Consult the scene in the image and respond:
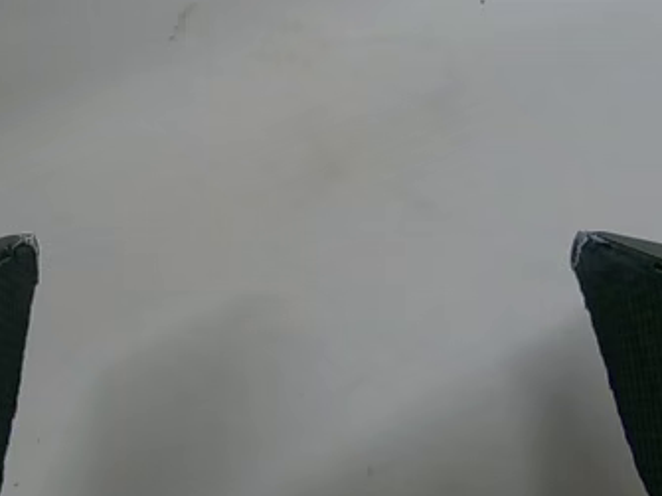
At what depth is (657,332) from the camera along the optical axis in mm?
88

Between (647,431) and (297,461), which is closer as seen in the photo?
(647,431)

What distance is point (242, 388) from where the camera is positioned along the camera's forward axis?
137 mm

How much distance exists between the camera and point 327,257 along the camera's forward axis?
158 millimetres

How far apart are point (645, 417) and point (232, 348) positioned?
0.072 meters

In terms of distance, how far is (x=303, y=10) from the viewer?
0.714 feet

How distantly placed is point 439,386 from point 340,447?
0.021 meters

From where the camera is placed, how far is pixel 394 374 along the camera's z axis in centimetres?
14.1

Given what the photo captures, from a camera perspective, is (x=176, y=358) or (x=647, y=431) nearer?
(x=647, y=431)

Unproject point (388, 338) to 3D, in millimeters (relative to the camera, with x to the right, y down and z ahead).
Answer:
(10, 16, 146)

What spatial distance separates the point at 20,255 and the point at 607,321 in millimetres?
71

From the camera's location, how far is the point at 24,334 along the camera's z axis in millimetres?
94

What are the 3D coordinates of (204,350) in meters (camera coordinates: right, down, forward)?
(-0.023, 0.018, 0.141)

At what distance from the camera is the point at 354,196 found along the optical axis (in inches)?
6.71

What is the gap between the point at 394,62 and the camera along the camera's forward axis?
204 millimetres

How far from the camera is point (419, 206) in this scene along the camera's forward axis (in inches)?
6.66

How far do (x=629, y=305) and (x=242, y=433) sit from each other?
66 millimetres

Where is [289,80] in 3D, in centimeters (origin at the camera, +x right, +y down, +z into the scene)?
(-1.1, -4.3, 19.8)

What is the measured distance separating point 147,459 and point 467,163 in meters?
0.096

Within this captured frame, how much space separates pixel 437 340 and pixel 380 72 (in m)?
0.083
